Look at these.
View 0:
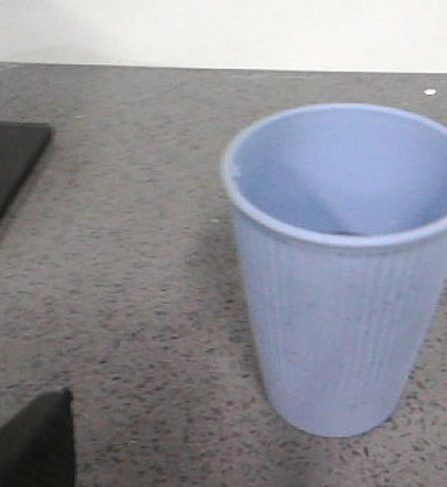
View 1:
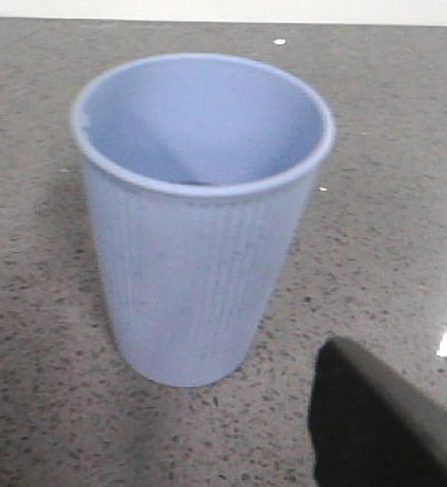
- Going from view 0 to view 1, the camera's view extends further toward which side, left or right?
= right
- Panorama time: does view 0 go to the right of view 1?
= no
